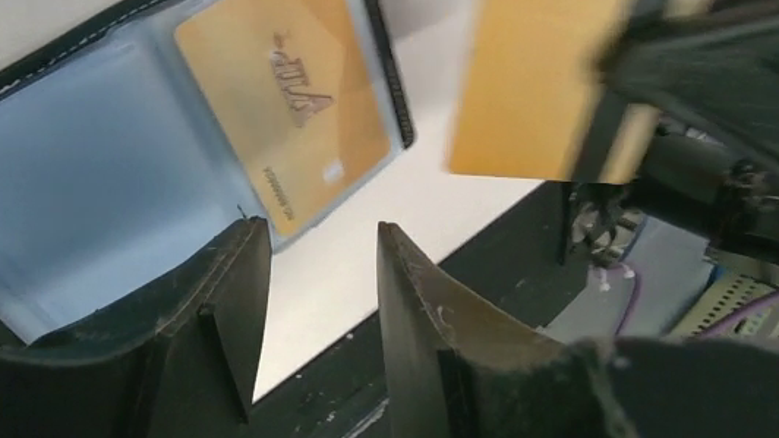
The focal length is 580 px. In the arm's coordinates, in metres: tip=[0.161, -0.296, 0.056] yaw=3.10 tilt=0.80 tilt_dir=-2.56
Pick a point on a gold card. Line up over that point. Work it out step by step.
Gold card: at (274, 56)
Spot straight below the gripper: (239, 172)
Error right in the image ≈ 0.014 m
Error up in the image ≈ 0.035 m
Image right, in the arm's axes = (cos(yaw), sin(yaw)) = (cos(3.10), sin(3.10)) = (-0.999, 0.042)
Image up, in the arm's axes = (-sin(yaw), cos(yaw)) = (-0.042, -0.999)
Move = error right · image right + error up · image up = 0.014 · (-0.999, 0.042) + 0.035 · (-0.042, -0.999) = (-0.015, -0.034) m
New position = tip + move = (0.161, -0.296) + (-0.015, -0.034) = (0.146, -0.330) m
Distance to move = √((-0.015)² + (-0.034)²) = 0.037 m
Lined up before the move (within 0.02 m)? 0.037 ≥ 0.02, so no
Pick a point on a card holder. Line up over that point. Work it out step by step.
Card holder: at (232, 94)
Spot straight below the gripper: (239, 172)
Error right in the image ≈ -0.001 m
Error up in the image ≈ 0.026 m
Image right, in the arm's axes = (cos(yaw), sin(yaw)) = (cos(3.10), sin(3.10)) = (-0.999, 0.042)
Image up, in the arm's axes = (-sin(yaw), cos(yaw)) = (-0.042, -0.999)
Move = error right · image right + error up · image up = -0.001 · (-0.999, 0.042) + 0.026 · (-0.042, -0.999) = (0.000, -0.026) m
New position = tip + move = (0.161, -0.296) + (0.000, -0.026) = (0.161, -0.322) m
Distance to move = √(0.000² + (-0.026)²) = 0.026 m
Lined up before the move (within 0.02 m)? 0.026 ≥ 0.02, so no
